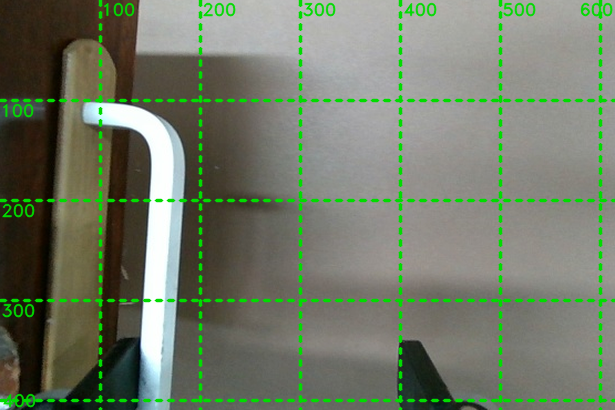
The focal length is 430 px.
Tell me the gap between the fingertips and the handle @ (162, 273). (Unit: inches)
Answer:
About 2.2 inches.
